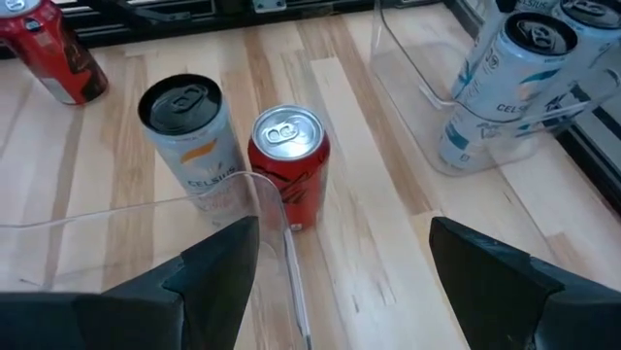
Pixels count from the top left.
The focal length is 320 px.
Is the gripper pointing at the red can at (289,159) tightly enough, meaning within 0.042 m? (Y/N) Y
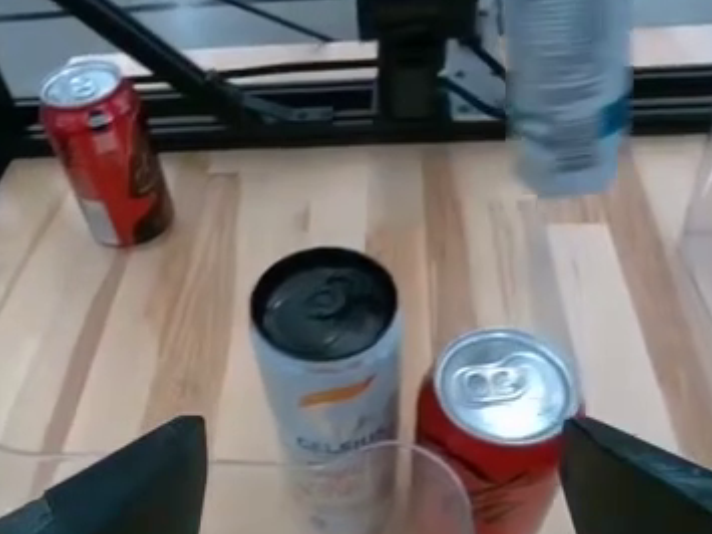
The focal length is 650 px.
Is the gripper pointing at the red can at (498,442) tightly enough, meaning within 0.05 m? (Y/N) N
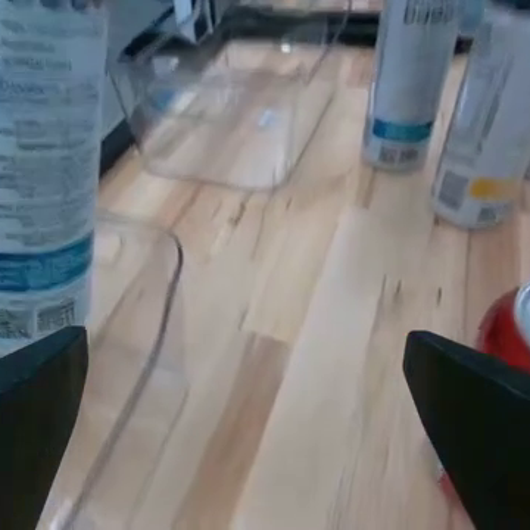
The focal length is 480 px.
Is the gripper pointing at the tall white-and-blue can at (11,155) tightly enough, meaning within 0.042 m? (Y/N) N
